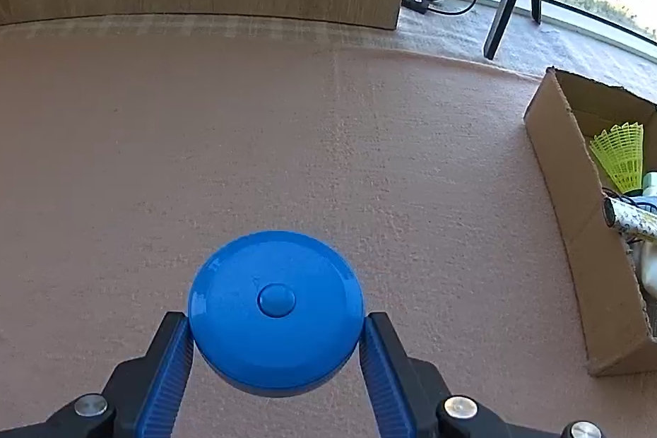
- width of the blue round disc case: 1.9 inches.
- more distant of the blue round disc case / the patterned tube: The patterned tube.
